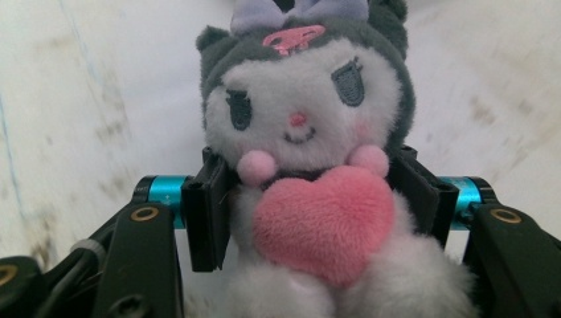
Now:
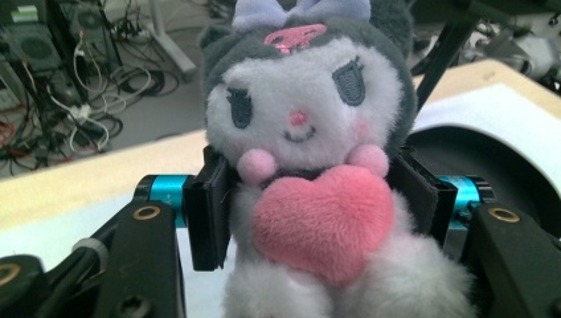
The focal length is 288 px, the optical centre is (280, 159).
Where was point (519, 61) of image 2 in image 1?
out of view
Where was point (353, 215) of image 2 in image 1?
moved
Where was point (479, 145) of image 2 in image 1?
out of view
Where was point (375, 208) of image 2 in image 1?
moved
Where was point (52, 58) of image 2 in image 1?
out of view
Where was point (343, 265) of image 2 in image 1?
moved
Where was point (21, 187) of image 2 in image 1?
out of view
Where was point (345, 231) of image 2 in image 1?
moved
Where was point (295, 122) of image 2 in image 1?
moved
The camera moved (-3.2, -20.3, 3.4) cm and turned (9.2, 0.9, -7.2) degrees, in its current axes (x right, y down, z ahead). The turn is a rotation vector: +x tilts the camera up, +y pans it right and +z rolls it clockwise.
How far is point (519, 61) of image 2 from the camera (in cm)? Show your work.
In image 1: out of view, so can't triangulate
Depth by eye ≈ 154.2 cm
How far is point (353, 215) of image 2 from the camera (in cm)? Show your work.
In image 1: it moved, so can't triangulate
Depth by eye ≈ 6.6 cm
